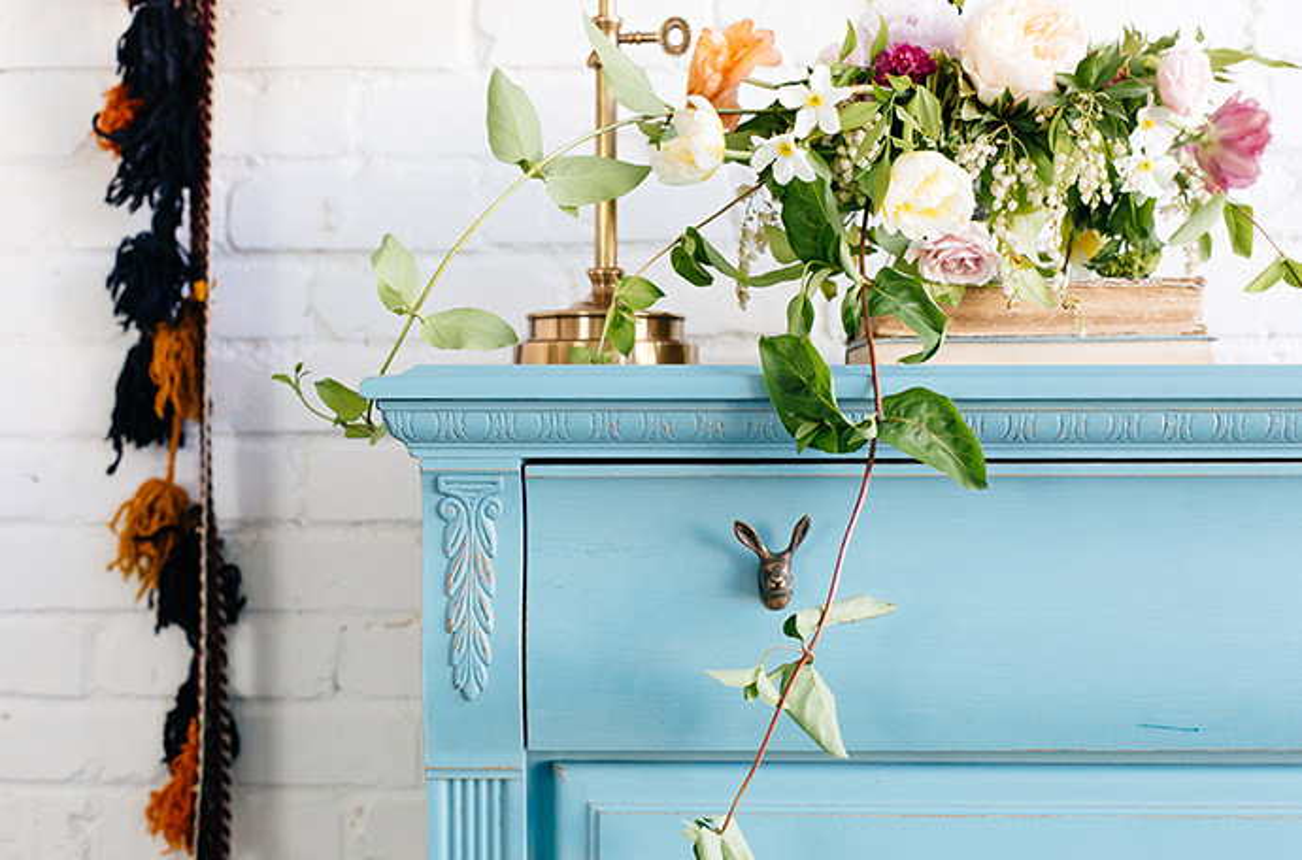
The estimated width of the orange yarn tassel located at (178, 798) is 37 mm.
In real life, the decorative carved molding located at (470, 574) is about 120 mm long.
The true length of the vine stem located at (844, 538), not its pixel size, is 331 mm.
Of the pair the orange yarn tassel located at (178, 798) and the stack of book, the one farther out is the orange yarn tassel.
